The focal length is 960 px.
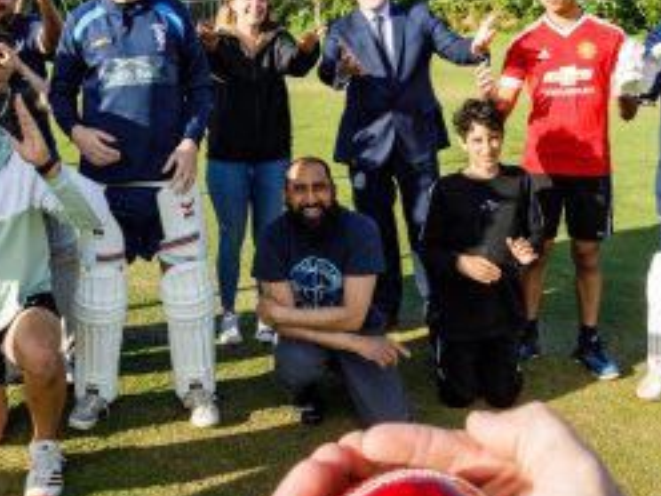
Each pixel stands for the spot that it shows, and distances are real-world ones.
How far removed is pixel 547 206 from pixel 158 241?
2340mm

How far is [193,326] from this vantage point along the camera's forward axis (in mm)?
4776

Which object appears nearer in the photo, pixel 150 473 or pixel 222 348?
pixel 150 473

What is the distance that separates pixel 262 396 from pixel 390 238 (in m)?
1.60

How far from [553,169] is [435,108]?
770 millimetres

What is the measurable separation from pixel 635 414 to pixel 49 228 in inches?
122

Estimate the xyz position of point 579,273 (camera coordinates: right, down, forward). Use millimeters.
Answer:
(1379, 140, 5907)

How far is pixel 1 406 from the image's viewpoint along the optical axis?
437 cm

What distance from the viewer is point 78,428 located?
15.3 ft

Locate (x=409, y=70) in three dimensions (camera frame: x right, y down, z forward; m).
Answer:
(0.45, -1.07, 6.00)

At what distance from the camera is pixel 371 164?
6040 millimetres

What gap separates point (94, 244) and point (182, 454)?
110cm

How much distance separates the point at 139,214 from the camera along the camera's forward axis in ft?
16.1

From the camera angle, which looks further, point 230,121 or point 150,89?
point 230,121

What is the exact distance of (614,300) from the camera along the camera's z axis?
7.19m

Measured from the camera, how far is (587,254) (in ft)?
19.5

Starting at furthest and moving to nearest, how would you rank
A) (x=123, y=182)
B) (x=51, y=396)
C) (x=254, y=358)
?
1. (x=254, y=358)
2. (x=123, y=182)
3. (x=51, y=396)

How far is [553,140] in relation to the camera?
5909 mm

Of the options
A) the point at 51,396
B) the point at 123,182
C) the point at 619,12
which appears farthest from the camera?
the point at 619,12

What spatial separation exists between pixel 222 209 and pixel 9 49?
1760 millimetres

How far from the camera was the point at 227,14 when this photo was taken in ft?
20.2

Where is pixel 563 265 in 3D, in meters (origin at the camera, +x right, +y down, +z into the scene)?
(1.77, 0.13, 8.06)

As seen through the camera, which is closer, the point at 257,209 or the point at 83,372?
the point at 83,372
